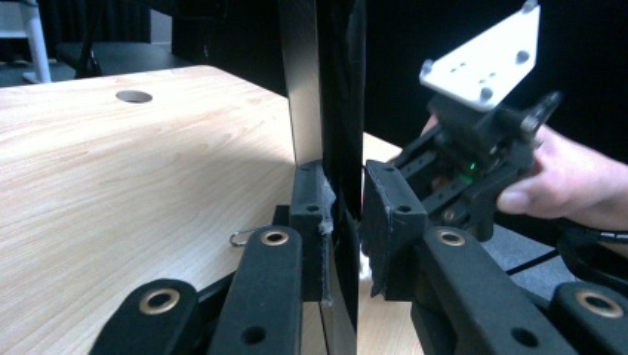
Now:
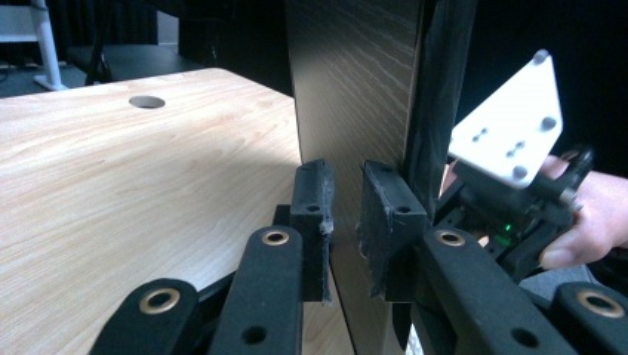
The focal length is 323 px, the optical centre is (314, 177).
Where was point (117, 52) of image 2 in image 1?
[108, 49]
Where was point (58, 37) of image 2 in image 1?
[48, 34]
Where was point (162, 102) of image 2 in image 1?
[149, 97]
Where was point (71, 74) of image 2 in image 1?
[62, 71]
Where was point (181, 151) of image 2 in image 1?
[166, 144]
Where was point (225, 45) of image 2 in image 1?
[217, 44]
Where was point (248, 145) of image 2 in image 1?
[234, 140]
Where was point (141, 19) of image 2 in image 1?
[134, 18]
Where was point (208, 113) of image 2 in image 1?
[195, 108]
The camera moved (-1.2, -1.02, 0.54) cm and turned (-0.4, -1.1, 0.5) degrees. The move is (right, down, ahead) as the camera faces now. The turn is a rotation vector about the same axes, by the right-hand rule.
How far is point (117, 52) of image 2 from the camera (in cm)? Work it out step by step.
Same point in image 1: (108, 49)
Lens distortion: small
Corrected for the turn = (108, 49) rotated by (0.4, 1.1, -0.5) degrees = (115, 50)
Disparity in x = 115 − 117 = -2 px, too small to triangulate
Estimated depth ≈ 106.9 cm
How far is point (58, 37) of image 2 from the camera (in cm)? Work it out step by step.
Same point in image 1: (48, 34)
Lens distortion: small
Corrected for the turn = (48, 34) rotated by (0.4, 1.1, -0.5) degrees = (56, 36)
Disparity in x = 56 − 58 = -2 px, too small to triangulate
Estimated depth ≈ 183.6 cm
